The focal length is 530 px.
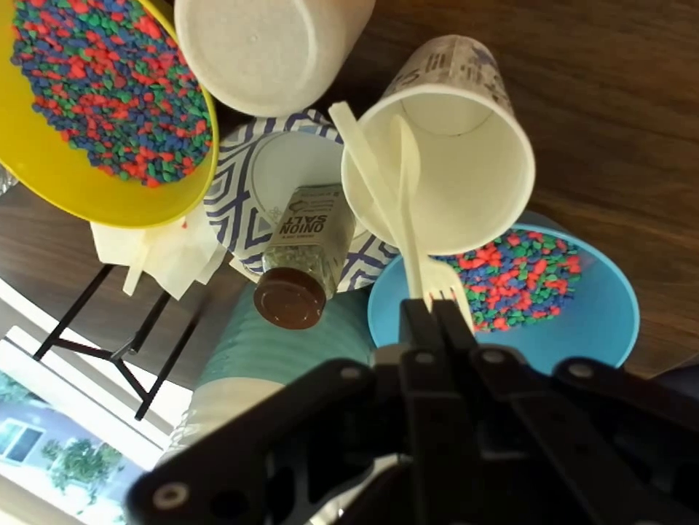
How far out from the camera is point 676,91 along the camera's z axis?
0.317 meters

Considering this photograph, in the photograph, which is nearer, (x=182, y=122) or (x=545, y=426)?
(x=545, y=426)

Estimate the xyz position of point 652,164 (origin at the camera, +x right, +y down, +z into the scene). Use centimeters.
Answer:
(19.4, -6.3, 34.7)

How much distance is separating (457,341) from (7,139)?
367 mm

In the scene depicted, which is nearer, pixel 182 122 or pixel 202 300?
pixel 182 122

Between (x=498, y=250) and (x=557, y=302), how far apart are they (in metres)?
0.076

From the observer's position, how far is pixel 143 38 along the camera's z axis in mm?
323

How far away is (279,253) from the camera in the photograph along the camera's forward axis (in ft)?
1.146

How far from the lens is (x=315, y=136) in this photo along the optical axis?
37.6 centimetres

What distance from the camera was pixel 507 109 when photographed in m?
0.232

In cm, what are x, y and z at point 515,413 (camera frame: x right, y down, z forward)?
(3.2, 2.9, 10.2)

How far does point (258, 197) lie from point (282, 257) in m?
0.092

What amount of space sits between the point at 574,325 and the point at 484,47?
0.216 metres

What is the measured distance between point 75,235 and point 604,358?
471 millimetres

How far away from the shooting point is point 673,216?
0.368 m

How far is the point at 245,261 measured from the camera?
42.4 cm

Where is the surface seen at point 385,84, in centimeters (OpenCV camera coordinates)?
(2.3, -11.6, 35.0)

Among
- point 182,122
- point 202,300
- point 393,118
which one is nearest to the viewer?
point 393,118

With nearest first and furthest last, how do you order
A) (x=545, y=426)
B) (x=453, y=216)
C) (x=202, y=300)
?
(x=545, y=426)
(x=453, y=216)
(x=202, y=300)

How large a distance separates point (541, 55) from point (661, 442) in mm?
270

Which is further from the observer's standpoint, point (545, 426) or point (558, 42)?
point (558, 42)

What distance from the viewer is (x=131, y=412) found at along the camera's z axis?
1.008 metres

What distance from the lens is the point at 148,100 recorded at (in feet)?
1.221
